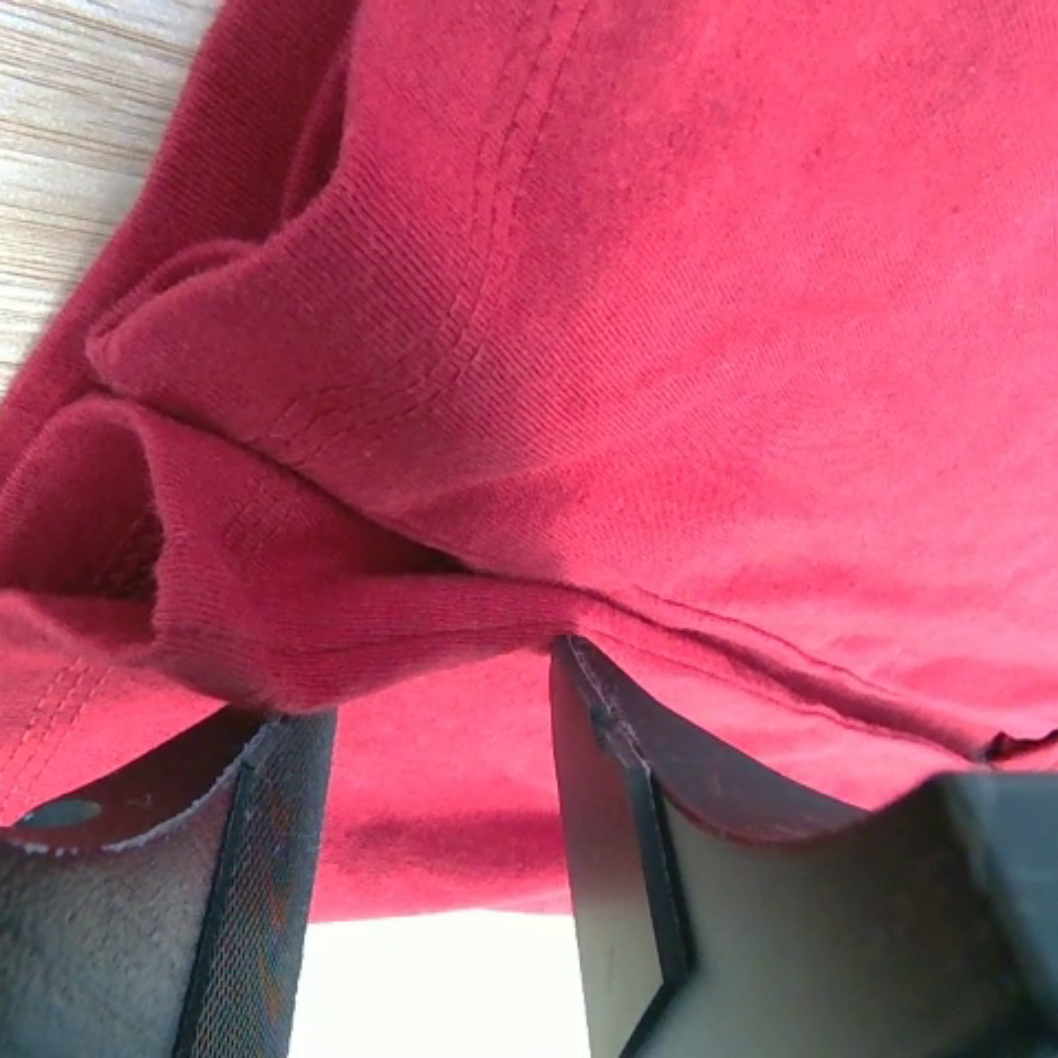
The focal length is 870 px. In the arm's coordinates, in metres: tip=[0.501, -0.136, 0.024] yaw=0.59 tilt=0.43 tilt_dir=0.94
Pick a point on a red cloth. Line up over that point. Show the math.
Red cloth: at (717, 340)
Spot straight below the gripper: (447, 639)
Gap right in the picture ≈ 0.046 m
Gap up in the picture ≈ 0.047 m
Picture right, in the arm's axes = (cos(yaw), sin(yaw)) = (cos(0.59), sin(0.59)) = (0.831, 0.556)
Picture up, in the arm's axes = (-sin(yaw), cos(yaw)) = (-0.556, 0.831)
Move = gap right * picture right + gap up * picture up = 0.046 * (0.831, 0.556) + 0.047 * (-0.556, 0.831) = (0.012, 0.065) m
New position = tip + move = (0.501, -0.136) + (0.012, 0.065) = (0.513, -0.071) m
Length of the move = sqrt(0.012^2 + 0.065^2) = 0.066 m
Lined up already (within 0.02 m)? 0.066 >= 0.02, so no
